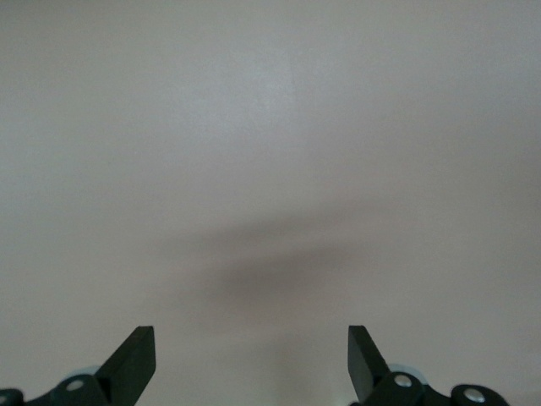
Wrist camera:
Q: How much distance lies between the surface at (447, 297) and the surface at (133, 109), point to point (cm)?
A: Roughly 62.4 cm
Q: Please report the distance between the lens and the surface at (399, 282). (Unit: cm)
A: Roughly 57.6 cm
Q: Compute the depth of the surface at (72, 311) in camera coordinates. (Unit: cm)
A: Roughly 57.6 cm
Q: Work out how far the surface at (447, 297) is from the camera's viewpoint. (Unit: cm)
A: Roughly 58.3 cm
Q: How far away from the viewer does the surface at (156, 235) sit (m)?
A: Roughly 0.554 m
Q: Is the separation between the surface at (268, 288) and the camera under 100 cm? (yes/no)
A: Yes
